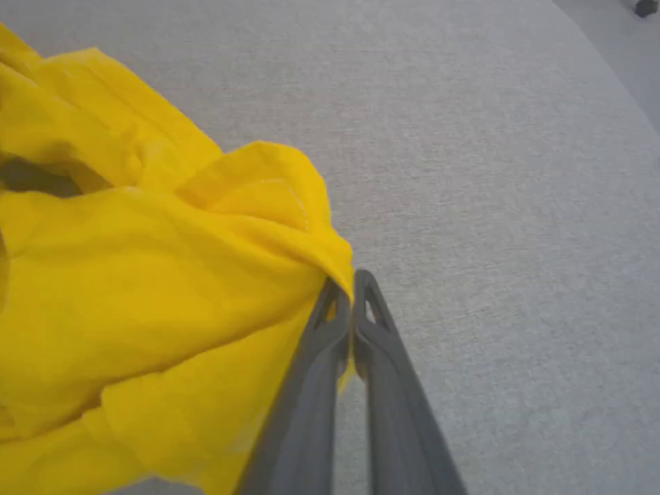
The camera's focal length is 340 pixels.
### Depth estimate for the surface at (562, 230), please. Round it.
22cm

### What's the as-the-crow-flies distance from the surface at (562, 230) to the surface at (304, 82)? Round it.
20cm

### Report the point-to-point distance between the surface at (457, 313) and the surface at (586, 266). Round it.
10cm

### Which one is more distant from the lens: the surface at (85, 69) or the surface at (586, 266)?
the surface at (586, 266)

